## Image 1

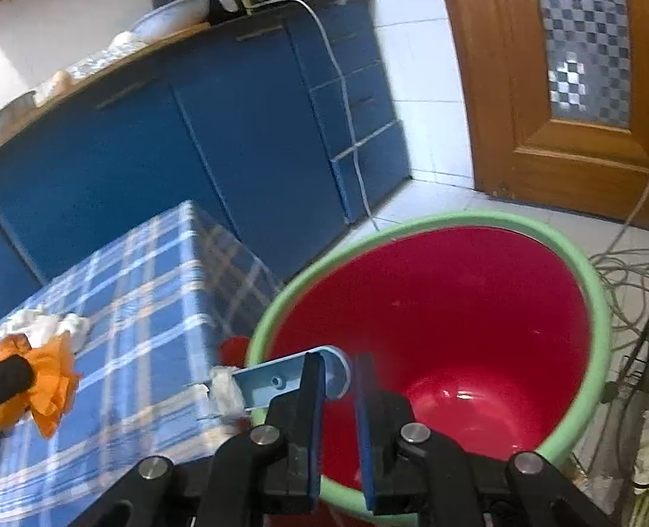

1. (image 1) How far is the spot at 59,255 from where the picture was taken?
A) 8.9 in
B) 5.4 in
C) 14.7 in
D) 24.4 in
D
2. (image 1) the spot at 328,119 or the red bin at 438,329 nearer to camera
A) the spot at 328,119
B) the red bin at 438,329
B
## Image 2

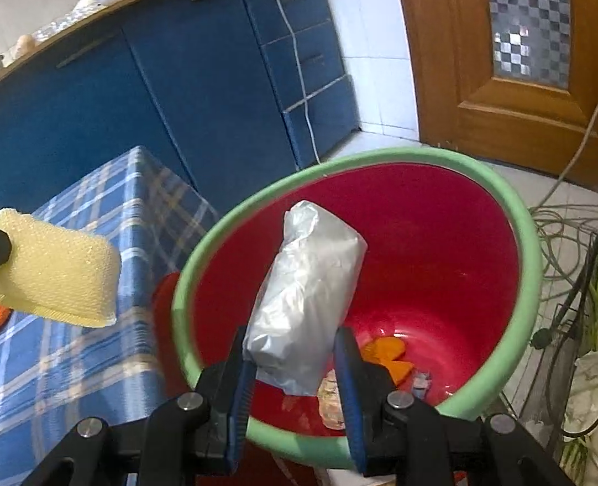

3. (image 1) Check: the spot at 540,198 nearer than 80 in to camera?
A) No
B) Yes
B
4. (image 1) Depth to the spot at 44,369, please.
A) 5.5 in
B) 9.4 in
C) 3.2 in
A
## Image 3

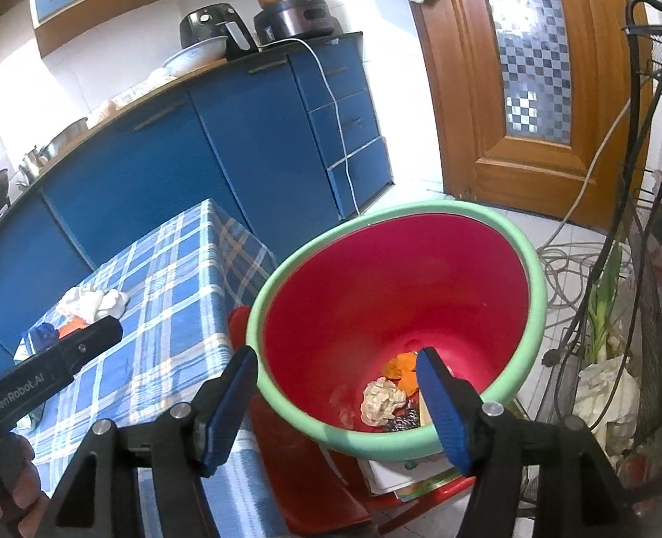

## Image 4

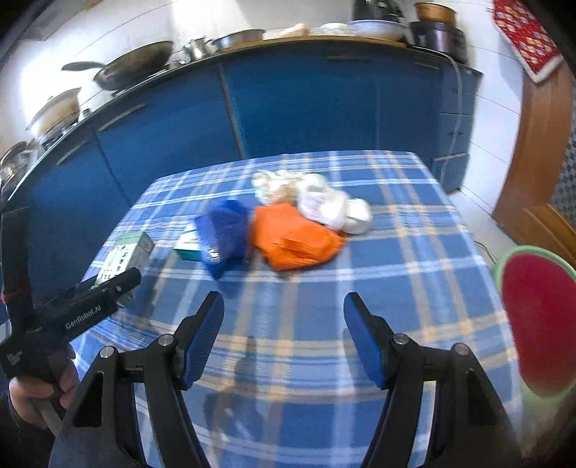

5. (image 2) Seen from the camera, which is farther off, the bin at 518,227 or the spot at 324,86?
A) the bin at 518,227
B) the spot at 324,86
B
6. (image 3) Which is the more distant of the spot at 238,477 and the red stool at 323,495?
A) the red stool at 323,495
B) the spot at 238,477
A
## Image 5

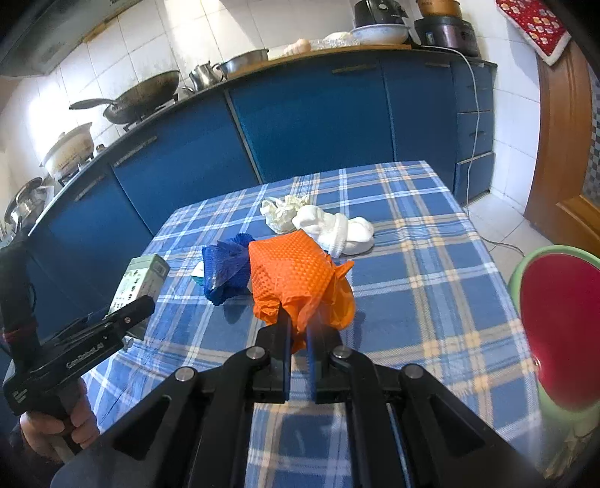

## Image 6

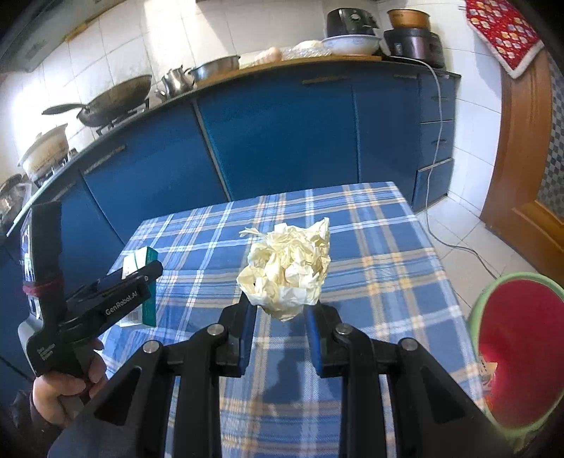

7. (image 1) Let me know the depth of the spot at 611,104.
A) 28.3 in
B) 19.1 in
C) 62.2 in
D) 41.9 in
A
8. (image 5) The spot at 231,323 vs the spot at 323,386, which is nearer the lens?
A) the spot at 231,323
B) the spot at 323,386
B
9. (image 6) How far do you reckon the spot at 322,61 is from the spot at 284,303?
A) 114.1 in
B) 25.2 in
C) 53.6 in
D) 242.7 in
B
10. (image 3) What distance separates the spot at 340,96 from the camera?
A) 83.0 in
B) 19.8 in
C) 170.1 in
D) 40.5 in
D
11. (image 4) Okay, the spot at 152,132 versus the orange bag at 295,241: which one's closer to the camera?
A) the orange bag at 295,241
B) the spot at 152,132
A
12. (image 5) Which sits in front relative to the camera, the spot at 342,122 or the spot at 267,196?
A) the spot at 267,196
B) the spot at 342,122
A
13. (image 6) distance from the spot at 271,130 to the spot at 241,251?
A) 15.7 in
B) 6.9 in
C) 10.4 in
A
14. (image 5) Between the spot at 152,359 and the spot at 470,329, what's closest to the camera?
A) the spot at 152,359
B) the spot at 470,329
B
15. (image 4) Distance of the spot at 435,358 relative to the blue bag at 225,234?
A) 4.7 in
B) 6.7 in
B
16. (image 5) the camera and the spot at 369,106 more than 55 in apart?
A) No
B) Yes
A
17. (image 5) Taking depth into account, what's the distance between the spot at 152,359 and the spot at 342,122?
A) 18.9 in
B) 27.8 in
B
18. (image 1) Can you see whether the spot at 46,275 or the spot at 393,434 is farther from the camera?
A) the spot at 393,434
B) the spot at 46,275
B
